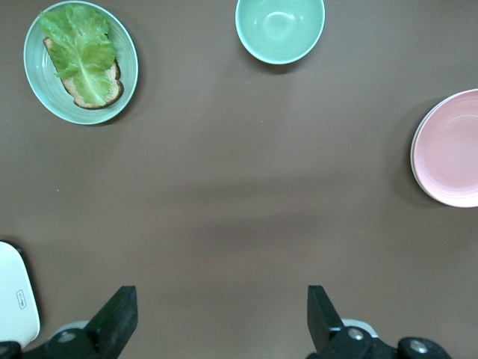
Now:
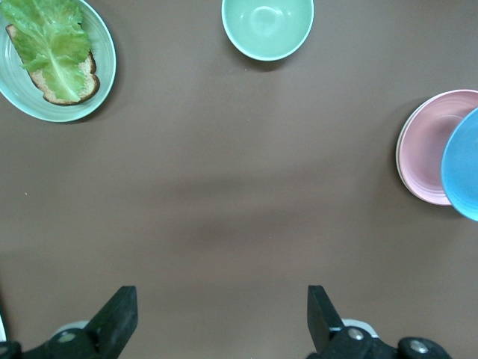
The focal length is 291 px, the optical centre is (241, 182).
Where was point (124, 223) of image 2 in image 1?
[144, 219]
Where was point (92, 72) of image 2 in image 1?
[116, 78]
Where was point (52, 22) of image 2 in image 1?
[82, 33]
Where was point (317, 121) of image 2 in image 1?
[329, 122]
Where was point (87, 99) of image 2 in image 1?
[112, 103]
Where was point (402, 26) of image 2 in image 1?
[417, 26]
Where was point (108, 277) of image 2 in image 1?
[129, 270]
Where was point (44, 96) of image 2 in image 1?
[74, 101]
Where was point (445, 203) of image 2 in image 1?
[464, 205]
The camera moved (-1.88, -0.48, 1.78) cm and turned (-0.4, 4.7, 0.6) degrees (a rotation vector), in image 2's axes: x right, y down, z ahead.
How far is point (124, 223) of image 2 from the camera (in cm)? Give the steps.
Same point in image 1: (144, 219)
Lens distortion: small
Corrected for the turn = (144, 219) rotated by (0.4, -4.7, -0.6) degrees = (117, 219)
Shift in x = 117 - 124 = -7 px, too small to triangulate
Depth by eye: about 53.0 cm
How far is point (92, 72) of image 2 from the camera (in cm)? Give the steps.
Same point in image 1: (116, 78)
Lens distortion: small
Corrected for the turn = (116, 78) rotated by (0.4, -4.7, -0.6) degrees = (85, 73)
Shift in x = 85 - 92 = -7 px, too small to triangulate
Depth by eye: about 46.6 cm
